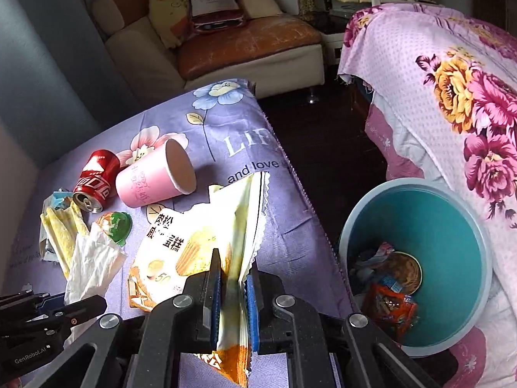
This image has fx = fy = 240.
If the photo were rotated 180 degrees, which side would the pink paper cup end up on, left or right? Right
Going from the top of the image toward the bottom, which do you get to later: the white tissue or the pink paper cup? The white tissue
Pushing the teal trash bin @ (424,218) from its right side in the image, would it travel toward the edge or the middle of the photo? The middle
